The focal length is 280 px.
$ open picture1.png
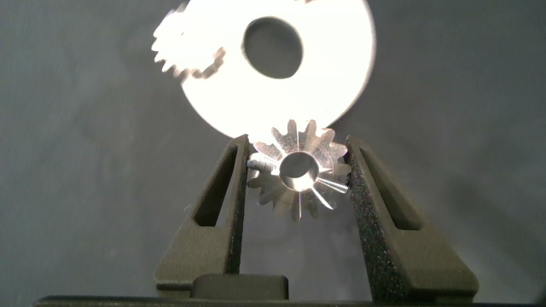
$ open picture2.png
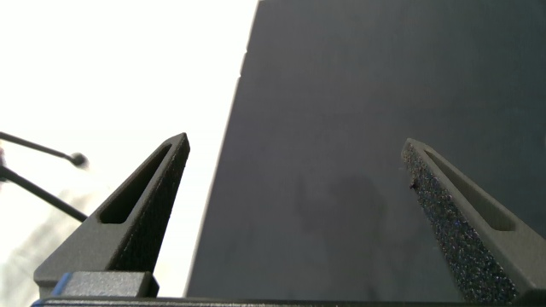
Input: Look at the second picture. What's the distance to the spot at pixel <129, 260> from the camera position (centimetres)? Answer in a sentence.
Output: From where the picture was taken, the spot at pixel <129, 260> is about 7.3 cm away.
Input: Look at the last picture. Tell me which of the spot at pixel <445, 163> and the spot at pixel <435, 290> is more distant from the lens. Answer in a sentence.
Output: Of the spot at pixel <445, 163> and the spot at pixel <435, 290>, the one with the larger depth is the spot at pixel <435, 290>.
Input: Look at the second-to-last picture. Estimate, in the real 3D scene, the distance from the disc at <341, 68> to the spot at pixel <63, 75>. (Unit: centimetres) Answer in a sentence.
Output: The distance separating the disc at <341, 68> and the spot at pixel <63, 75> is roughly 21.1 cm.
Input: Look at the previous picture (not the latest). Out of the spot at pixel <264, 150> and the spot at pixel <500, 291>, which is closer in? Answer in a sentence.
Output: Of the spot at pixel <500, 291> and the spot at pixel <264, 150>, the one nearer the lens is the spot at pixel <264, 150>.
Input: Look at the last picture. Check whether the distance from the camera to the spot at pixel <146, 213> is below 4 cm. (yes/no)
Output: No
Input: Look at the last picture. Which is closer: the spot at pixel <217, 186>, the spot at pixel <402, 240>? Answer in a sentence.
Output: Of the two, the spot at pixel <217, 186> and the spot at pixel <402, 240>, the one nearest the camera is the spot at pixel <402, 240>.
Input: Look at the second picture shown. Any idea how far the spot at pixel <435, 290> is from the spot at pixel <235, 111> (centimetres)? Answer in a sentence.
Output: The segment joining the spot at pixel <435, 290> and the spot at pixel <235, 111> has a length of 43.8 cm.
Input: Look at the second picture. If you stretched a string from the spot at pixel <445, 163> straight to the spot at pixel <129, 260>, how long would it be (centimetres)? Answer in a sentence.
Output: The distance from the spot at pixel <445, 163> to the spot at pixel <129, 260> is 11.1 cm.
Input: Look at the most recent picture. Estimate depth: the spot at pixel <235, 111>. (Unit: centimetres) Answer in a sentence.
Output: The spot at pixel <235, 111> is at a depth of 56.3 cm.
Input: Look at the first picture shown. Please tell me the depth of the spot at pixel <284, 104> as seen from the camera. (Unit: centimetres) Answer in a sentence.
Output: Measured from the camera, the spot at pixel <284, 104> is 20.8 cm away.
